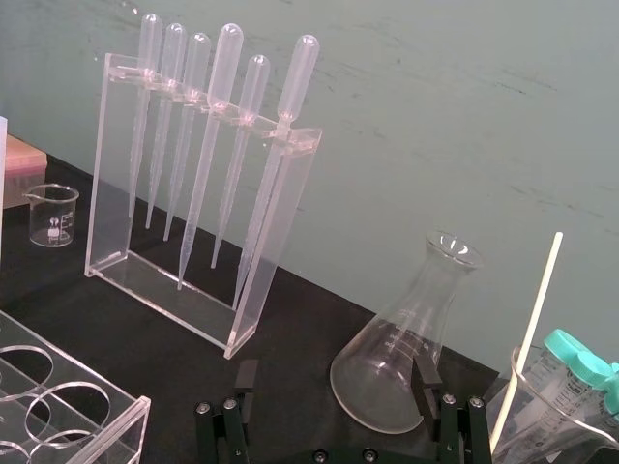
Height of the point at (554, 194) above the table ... 0.161m
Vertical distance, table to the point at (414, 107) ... 0.205m
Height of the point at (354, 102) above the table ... 0.179m
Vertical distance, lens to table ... 0.232m
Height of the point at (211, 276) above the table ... 0.000m
